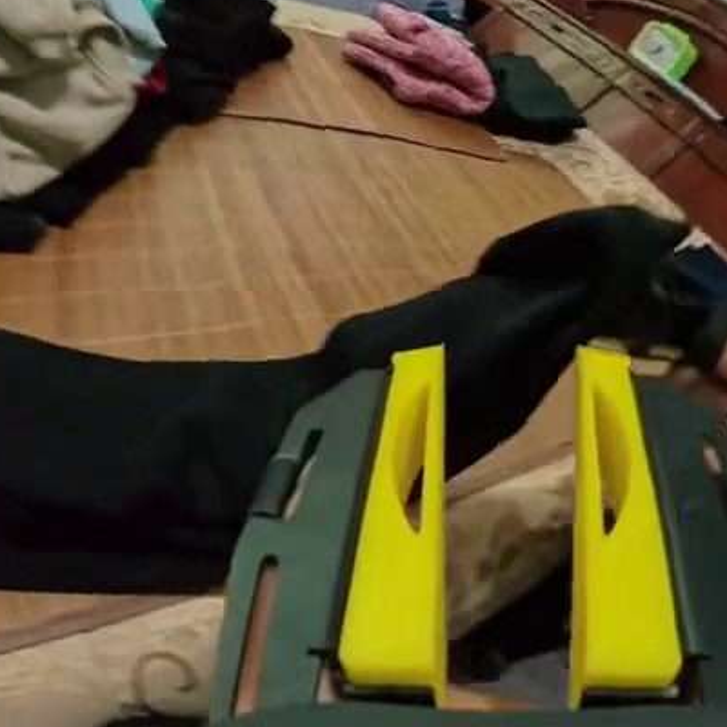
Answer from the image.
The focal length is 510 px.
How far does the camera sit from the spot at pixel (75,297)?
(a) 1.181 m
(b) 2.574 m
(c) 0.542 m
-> c
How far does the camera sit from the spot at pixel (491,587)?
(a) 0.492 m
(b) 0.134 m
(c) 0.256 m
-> a
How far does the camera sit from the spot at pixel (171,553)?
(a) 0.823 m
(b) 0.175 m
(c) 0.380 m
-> c
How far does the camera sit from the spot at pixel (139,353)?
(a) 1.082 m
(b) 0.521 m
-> b
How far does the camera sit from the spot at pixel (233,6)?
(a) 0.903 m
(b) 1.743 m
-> a
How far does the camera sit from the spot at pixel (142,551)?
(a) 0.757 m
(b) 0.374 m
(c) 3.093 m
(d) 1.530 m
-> b
